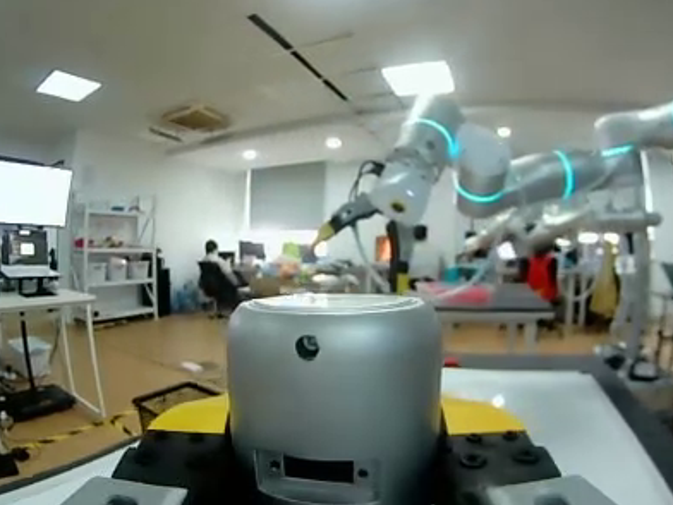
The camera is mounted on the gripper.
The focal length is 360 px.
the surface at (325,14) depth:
2.2 m
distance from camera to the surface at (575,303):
4.0 m
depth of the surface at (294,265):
2.5 m
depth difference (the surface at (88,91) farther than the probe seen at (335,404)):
2.8 m
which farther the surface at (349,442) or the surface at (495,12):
The surface at (495,12)
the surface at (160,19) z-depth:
2.0 m
